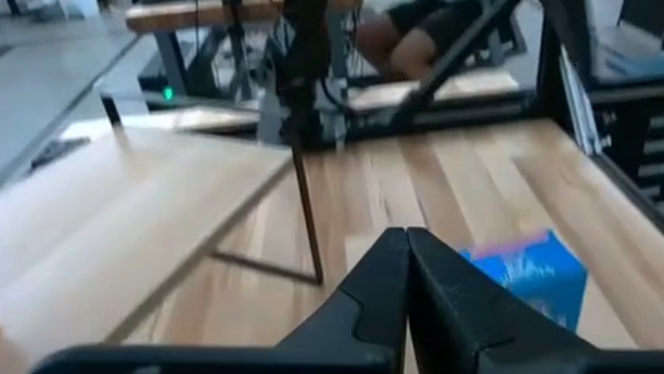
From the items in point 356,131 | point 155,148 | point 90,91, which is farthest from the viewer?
point 90,91

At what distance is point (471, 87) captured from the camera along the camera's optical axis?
770 millimetres

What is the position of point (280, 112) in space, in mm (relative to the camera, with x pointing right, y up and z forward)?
(-71, 104, 680)

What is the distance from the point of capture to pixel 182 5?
1.65 m

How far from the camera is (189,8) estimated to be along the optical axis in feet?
5.36

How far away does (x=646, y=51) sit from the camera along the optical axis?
2.88 meters

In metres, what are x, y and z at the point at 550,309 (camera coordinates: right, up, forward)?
(0.133, -0.074, 0.287)

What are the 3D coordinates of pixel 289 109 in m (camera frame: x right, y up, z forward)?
(-0.058, 0.107, 0.669)

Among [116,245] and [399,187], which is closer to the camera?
[116,245]

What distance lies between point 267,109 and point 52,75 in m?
3.84

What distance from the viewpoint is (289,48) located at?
0.60 metres

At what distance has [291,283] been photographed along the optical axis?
475 mm

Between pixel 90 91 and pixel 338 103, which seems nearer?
pixel 338 103

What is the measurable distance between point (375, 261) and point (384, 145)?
1.968 feet

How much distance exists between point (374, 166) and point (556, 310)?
0.37 metres

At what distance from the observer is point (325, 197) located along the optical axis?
58.9cm

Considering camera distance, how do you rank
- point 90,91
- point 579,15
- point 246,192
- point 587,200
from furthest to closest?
1. point 90,91
2. point 587,200
3. point 246,192
4. point 579,15

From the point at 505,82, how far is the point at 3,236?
687mm

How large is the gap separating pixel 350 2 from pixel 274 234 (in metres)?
1.34

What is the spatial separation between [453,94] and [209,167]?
48.2cm

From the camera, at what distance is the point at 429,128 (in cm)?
69.2

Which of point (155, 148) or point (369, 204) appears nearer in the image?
point (155, 148)

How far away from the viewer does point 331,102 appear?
2.293ft
